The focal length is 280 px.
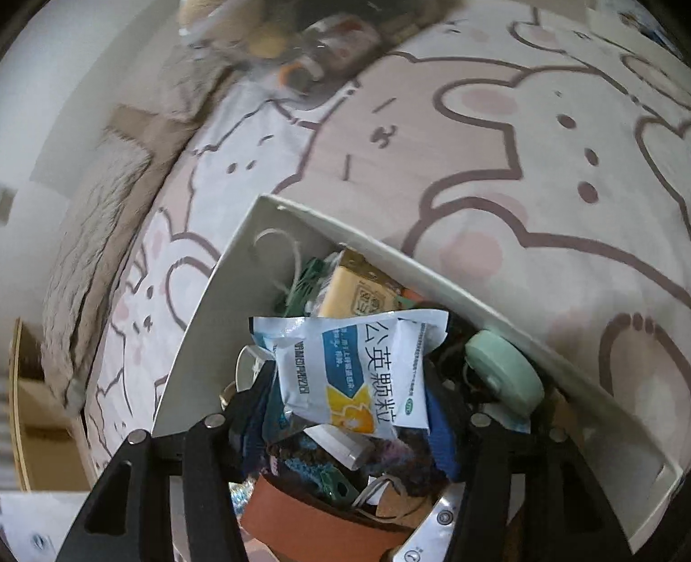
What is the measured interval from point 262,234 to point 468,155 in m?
0.19

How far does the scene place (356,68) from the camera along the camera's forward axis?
0.31 meters

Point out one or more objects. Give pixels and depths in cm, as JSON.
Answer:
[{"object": "sachet", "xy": [355, 370], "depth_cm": 10.5}, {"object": "full box", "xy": [201, 330], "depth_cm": 16.3}]

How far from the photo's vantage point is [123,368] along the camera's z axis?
410 mm

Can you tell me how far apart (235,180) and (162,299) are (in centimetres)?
22.2

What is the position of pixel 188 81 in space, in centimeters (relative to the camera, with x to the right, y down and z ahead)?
(-36.5, -47.9, 44.9)

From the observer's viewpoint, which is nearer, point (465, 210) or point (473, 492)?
point (473, 492)

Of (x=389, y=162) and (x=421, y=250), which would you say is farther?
(x=389, y=162)

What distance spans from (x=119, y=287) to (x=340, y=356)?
0.64 meters

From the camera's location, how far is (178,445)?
0.06m

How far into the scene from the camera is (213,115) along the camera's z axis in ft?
1.58

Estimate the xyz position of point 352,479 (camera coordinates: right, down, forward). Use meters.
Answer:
(0.004, 0.119, 0.135)

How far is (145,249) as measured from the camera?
1.478ft

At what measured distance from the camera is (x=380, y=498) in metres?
0.12

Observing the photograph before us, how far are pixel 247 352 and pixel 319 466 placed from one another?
87mm

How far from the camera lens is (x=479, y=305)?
0.276 feet

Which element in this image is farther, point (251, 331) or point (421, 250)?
point (421, 250)

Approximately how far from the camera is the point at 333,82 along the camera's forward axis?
1.038 ft
